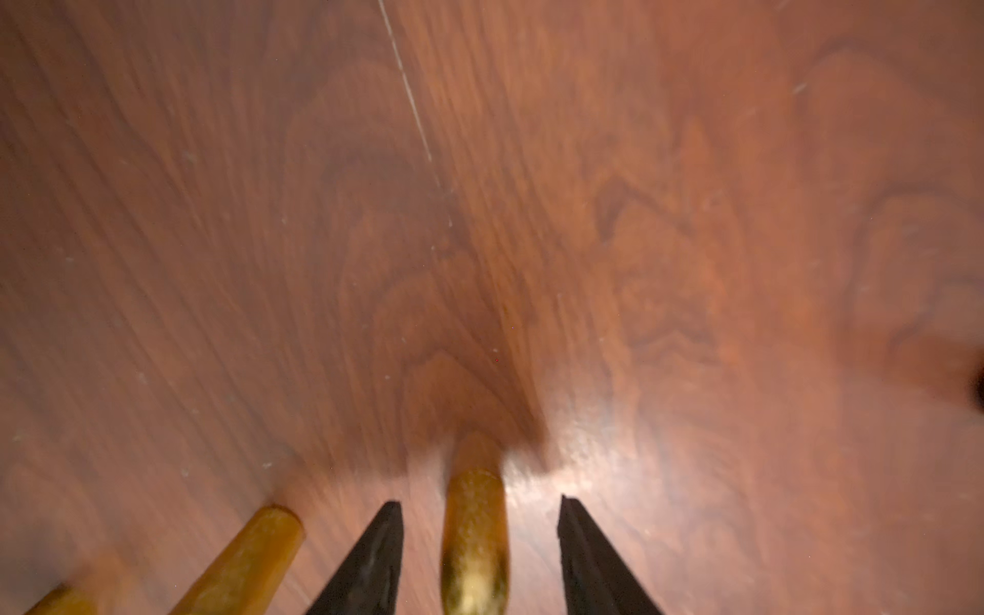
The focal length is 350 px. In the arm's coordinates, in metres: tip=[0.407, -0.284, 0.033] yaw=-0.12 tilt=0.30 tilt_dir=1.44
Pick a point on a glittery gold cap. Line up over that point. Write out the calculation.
Glittery gold cap: at (474, 537)
Spot straight below the gripper: (484, 512)
Gap right in the picture ≈ -0.002 m
Gap up in the picture ≈ 0.000 m
Picture right, in the arm's axes = (cos(yaw), sin(yaw)) = (cos(-0.12), sin(-0.12)) = (0.993, -0.120)
Picture up, in the arm's axes = (-sin(yaw), cos(yaw)) = (0.120, 0.993)
Move = gap right × picture right + gap up × picture up = -0.002 × (0.993, -0.120) + 0.000 × (0.120, 0.993) = (-0.002, 0.000) m
Target = tip + move = (0.407, -0.284) + (-0.002, 0.000) = (0.405, -0.284) m
Distance to move = √((-0.002)² + 0.000²) = 0.002 m
Lined up before the move (within 0.02 m)? 0.002 < 0.02, so yes
